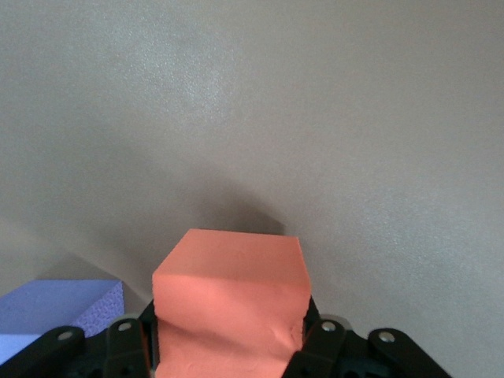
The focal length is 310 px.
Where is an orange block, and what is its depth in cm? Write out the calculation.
Position in the image: (231, 290)
Endpoints: (154, 303), (308, 303)
Size in pixels = 308 - 154 = 154 px
Real size ≈ 6.0 cm
Depth = focal length · real size / size in pixels = 310 · 6.0 / 154 = 12.1 cm
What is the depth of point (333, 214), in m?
0.184
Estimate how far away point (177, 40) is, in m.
0.172
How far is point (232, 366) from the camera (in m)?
0.122
